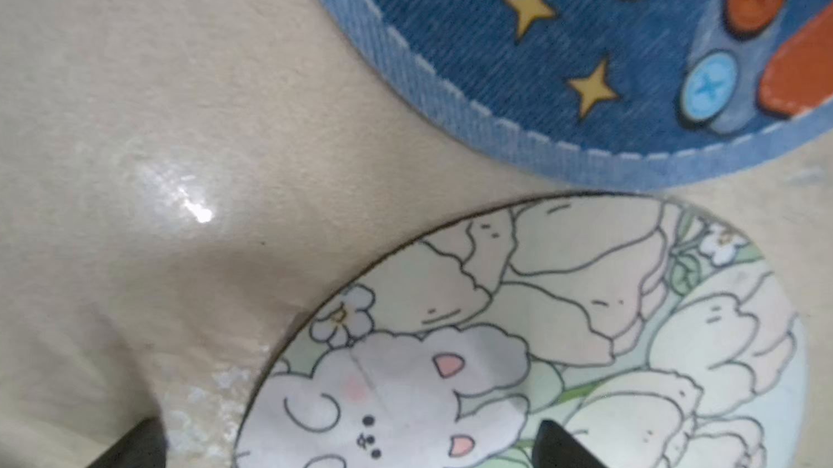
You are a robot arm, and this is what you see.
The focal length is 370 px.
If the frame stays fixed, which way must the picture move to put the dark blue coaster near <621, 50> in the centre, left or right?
left

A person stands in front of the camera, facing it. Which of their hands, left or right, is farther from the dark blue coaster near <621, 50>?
right

